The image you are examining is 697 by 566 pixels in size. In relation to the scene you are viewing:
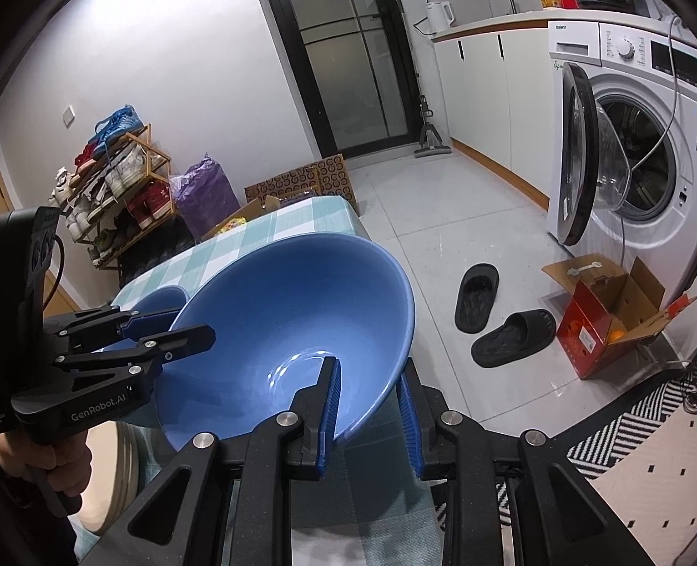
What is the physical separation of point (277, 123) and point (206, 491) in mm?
1328

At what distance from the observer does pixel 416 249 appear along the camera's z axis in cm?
106.5

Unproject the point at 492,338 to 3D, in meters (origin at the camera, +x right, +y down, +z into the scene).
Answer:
(0.390, 0.150, 0.679)

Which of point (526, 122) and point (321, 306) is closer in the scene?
point (321, 306)

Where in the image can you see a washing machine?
(635,133)

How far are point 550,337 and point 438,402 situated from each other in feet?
2.48

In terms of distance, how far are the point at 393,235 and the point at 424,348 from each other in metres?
0.58

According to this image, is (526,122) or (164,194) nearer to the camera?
(526,122)

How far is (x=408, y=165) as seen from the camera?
67.49 inches

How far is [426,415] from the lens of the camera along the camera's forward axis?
7.8 cm

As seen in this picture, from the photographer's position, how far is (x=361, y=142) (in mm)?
1818

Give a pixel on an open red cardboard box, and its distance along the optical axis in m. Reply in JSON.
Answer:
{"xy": [594, 328], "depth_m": 0.434}

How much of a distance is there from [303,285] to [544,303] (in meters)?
0.81

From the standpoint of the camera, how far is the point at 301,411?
0.08m

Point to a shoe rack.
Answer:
[117, 183]

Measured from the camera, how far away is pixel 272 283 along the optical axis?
0.22 meters

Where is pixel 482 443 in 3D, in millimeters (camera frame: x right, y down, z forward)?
(36, 44, 61)

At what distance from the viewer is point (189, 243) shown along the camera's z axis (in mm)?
1150

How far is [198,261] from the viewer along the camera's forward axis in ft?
1.73
